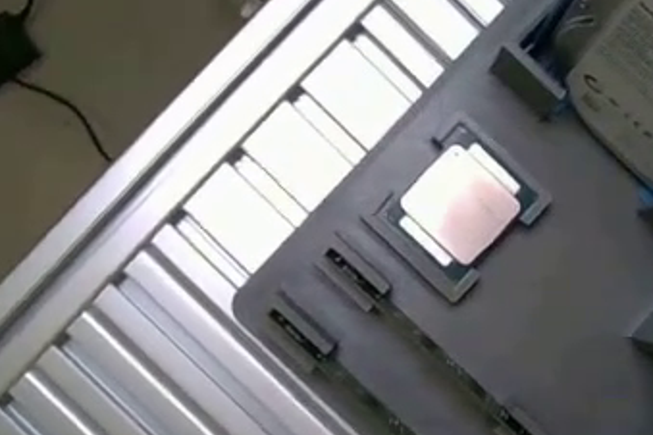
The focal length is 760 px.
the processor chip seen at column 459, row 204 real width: 4.8 cm.
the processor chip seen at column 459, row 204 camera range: 33.0 cm.
